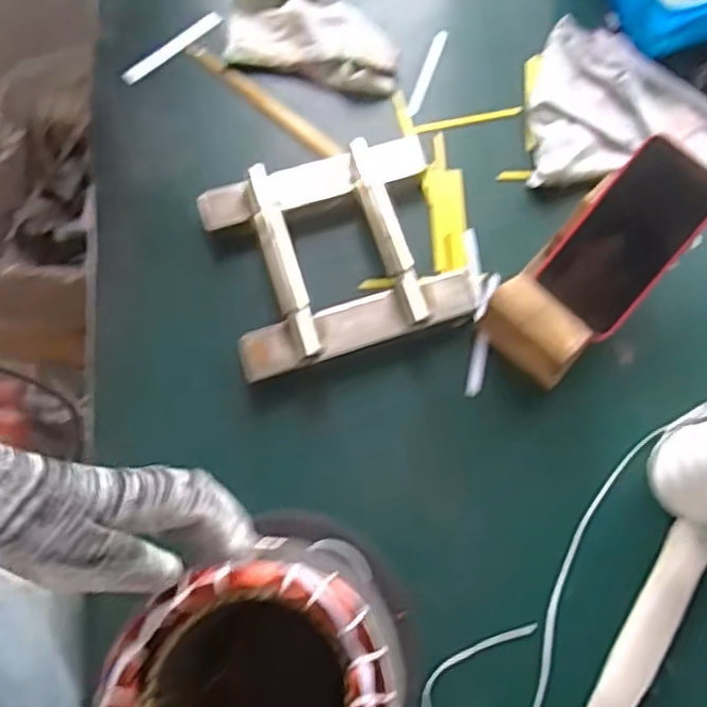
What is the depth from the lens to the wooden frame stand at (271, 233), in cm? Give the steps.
Opposite edges: (237, 346), (476, 271)
Physical span parallel to the image plane ≈ 21.6 cm
Apparent span = √((476 − 237)² + (346 − 271)²) = 250 px
Focal length ≈ 710 px
Depth = focal length × physical span / apparent span = 710 × 21.6 / 250 = 61.3 cm
